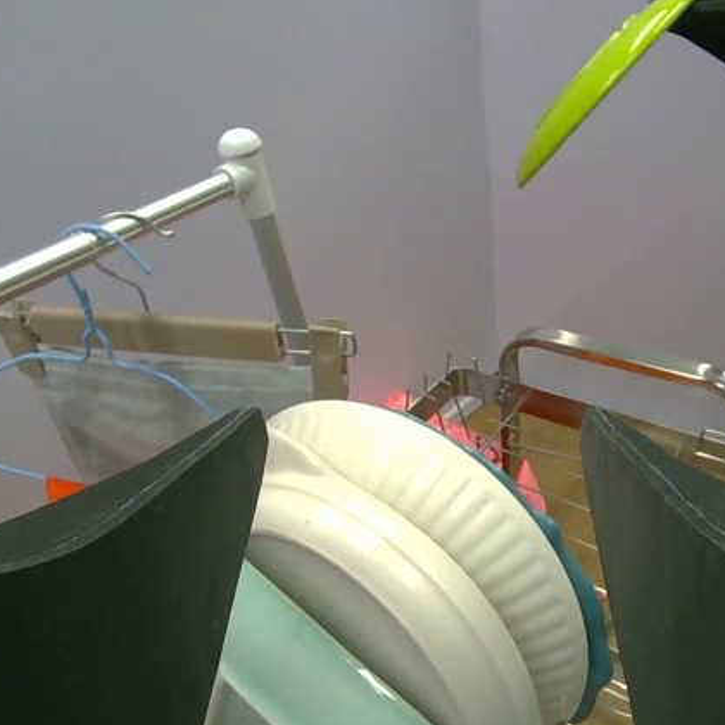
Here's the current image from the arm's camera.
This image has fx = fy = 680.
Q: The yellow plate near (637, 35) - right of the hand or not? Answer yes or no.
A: Yes.
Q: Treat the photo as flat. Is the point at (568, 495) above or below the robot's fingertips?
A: Below.
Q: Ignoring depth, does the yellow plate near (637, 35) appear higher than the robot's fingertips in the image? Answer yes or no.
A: Yes.
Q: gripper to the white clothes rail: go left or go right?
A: left
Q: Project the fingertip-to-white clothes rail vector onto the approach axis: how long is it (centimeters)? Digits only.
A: 31.7
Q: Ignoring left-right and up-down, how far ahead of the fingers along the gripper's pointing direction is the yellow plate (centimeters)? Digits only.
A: 27.8
